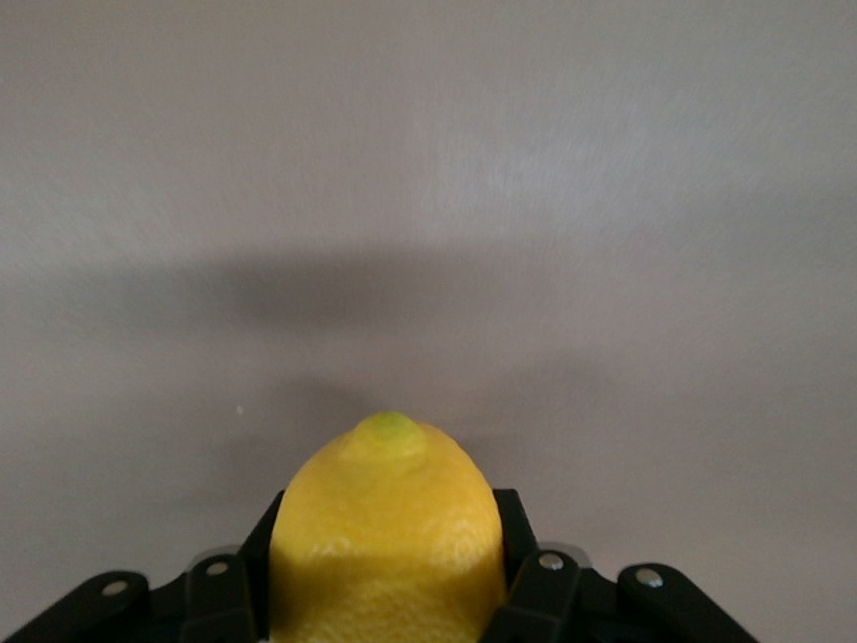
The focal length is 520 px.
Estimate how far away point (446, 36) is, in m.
0.182
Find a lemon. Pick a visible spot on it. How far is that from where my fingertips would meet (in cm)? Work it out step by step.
Where the fingertips would meet: pixel (397, 512), depth ≈ 16.4 cm
Lemon: pixel (388, 535), depth ≈ 11.5 cm
Ahead = object depth - fingertip depth = 11.5 - 16.4 = -4.9 cm
Right of the fingertips ≈ 0.1 cm
Down from the fingertips ≈ -1.3 cm
Straight-line distance = sqrt(ahead^2 + right^2 + down^2) = sqrt((-4.9)^2 + 0.1^2 + (-1.3)^2) = 5.1 cm
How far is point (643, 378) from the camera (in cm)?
20.2
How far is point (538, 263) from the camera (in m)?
0.195
